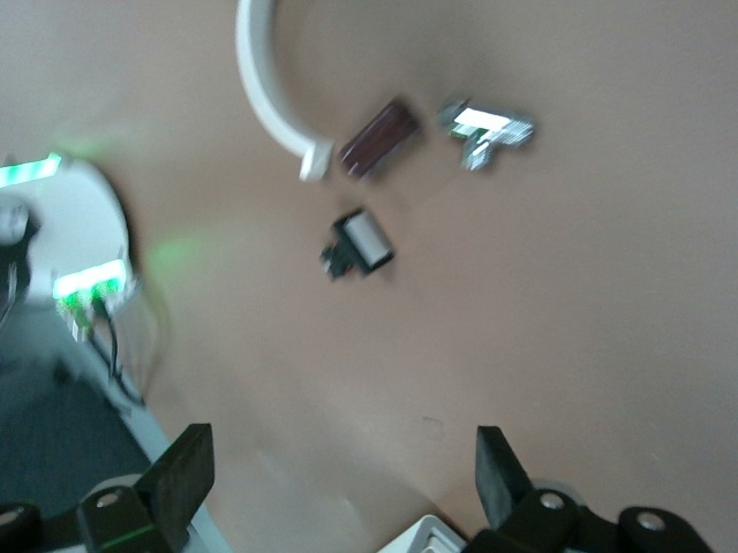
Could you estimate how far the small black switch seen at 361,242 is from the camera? 35.3 cm.
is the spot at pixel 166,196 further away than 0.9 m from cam No.
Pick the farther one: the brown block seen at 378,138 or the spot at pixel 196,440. The brown block seen at 378,138.
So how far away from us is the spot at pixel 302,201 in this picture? 40.0 cm.
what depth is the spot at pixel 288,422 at 53.0 cm.
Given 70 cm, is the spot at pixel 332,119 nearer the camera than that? Yes.
